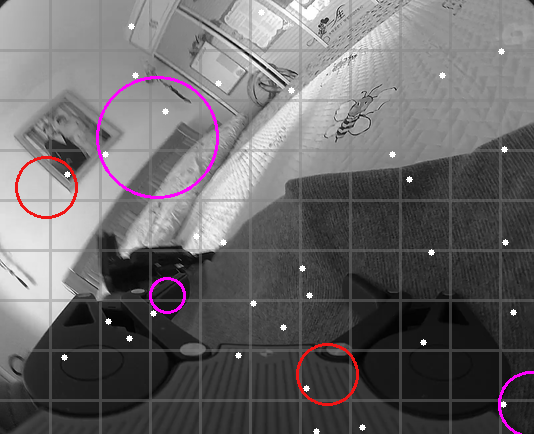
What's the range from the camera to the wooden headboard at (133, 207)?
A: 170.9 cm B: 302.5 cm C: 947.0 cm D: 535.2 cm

A

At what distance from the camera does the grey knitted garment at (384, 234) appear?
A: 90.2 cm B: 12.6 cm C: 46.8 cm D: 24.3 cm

B

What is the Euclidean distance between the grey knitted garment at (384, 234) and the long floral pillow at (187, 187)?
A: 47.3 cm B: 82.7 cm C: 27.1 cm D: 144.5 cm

D

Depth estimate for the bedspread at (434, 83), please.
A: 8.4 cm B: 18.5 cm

B

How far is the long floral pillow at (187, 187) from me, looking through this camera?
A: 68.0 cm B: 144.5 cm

B

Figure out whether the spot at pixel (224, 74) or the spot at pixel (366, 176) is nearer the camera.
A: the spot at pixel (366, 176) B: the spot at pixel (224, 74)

A

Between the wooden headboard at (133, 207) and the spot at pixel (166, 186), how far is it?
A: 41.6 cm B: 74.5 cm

A

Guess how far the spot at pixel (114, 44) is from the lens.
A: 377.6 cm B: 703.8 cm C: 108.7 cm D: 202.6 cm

D

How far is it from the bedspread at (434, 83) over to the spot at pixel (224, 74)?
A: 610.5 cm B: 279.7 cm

B

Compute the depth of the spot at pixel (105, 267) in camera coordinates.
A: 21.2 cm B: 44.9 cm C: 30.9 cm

C

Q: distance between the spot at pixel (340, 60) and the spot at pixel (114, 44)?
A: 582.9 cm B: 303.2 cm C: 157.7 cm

B

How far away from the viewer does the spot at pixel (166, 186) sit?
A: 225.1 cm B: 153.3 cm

B

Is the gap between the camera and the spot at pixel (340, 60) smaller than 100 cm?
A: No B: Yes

B

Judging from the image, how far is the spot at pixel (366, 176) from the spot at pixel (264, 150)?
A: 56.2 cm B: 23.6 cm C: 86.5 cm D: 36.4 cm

A

